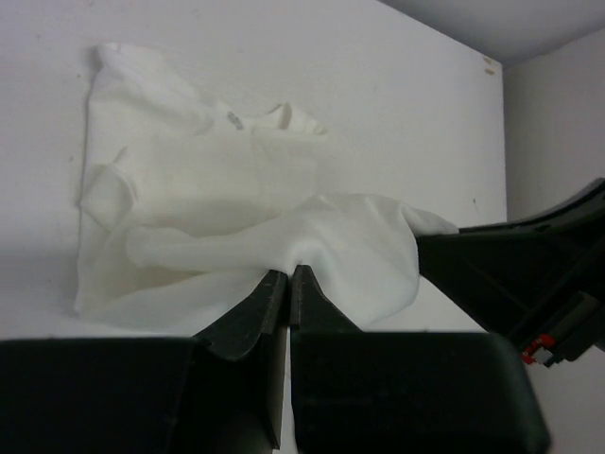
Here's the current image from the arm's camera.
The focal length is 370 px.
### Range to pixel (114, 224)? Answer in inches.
Approximately 11 in.

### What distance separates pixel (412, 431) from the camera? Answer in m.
0.03 m or so.

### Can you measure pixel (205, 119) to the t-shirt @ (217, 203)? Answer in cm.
They're about 8 cm apart.

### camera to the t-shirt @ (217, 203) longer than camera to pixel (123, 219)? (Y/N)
Y

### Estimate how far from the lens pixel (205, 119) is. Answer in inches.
Around 13 in.

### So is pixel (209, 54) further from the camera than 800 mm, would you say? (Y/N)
N

